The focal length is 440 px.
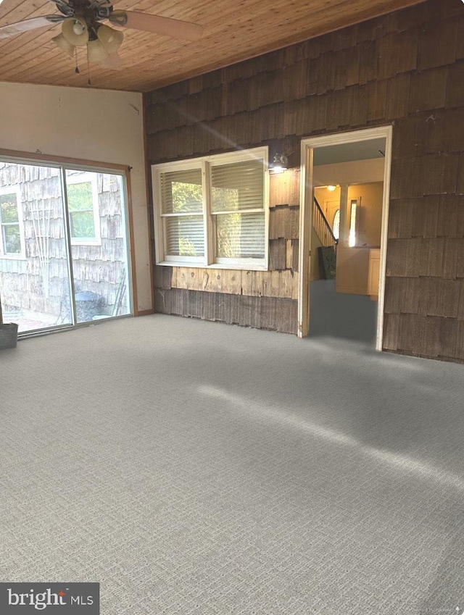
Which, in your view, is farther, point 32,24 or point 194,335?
point 194,335

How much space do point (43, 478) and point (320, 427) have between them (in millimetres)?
1612

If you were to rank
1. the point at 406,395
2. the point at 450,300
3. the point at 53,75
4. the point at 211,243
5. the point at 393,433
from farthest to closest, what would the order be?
the point at 211,243 > the point at 53,75 > the point at 450,300 > the point at 406,395 > the point at 393,433

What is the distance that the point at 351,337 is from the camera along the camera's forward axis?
5.18m

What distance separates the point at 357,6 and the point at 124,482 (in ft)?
13.9

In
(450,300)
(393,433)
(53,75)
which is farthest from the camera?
(53,75)

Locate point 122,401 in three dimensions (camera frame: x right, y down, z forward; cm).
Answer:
(-80, 69, 325)

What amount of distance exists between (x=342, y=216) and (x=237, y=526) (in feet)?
27.7

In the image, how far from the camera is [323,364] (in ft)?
13.6

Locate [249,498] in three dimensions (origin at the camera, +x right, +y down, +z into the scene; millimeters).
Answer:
(83, 888, 2057)

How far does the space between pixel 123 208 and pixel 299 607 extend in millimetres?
5740

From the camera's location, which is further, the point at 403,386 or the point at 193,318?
the point at 193,318

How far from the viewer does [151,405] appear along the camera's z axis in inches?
125

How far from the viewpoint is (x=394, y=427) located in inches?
110

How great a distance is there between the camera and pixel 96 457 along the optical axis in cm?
244

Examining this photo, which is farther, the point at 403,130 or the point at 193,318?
the point at 193,318

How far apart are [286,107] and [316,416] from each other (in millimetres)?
3583

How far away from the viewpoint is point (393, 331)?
14.8 ft

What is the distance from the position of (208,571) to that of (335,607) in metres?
0.45

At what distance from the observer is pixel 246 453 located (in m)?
2.47

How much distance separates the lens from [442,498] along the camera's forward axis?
205 cm

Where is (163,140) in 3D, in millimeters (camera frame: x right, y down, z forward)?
(-970, -2372, 6250)

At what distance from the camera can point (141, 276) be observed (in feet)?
21.7
